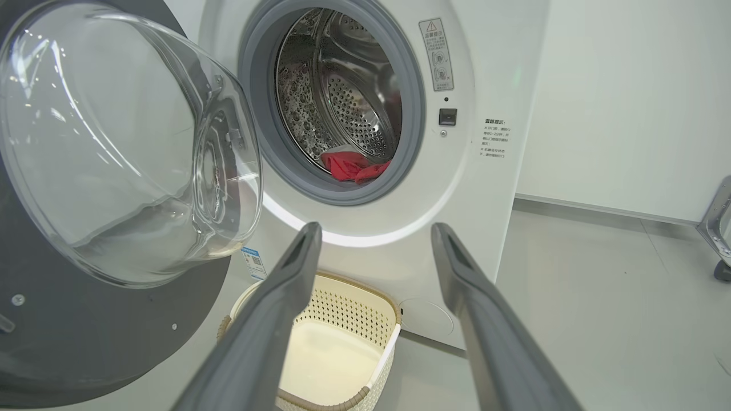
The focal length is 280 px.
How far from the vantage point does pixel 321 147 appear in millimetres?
704

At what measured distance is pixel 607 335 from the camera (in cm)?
52.9

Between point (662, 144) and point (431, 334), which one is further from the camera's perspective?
point (662, 144)

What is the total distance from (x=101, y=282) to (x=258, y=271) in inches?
17.47

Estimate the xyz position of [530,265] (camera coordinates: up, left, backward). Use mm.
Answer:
(-157, -421, -708)

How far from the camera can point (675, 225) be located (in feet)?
2.624

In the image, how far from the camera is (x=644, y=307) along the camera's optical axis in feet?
1.888

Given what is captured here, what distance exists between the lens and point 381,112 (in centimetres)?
71.9

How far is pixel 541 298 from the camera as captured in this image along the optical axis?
2.018 feet

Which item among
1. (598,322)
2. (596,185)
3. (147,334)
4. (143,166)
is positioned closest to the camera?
(143,166)

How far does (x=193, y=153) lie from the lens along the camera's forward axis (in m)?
0.251

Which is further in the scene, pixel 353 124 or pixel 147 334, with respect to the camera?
pixel 353 124

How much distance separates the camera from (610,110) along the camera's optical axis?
0.675 metres

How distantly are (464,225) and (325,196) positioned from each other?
227mm

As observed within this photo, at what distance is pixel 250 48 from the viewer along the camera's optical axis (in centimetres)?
40.1

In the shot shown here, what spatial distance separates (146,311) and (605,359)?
0.703 m

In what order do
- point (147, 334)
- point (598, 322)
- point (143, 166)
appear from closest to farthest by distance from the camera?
point (143, 166), point (147, 334), point (598, 322)

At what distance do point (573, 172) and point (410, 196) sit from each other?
0.651m

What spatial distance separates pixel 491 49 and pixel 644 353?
622 millimetres

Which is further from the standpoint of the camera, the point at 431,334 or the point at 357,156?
the point at 357,156

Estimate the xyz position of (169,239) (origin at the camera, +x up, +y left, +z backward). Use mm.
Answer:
(-30, 164, -232)

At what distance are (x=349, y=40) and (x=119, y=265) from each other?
647 mm

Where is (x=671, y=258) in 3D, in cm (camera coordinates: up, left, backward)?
(-14.4, -79.6, -69.1)
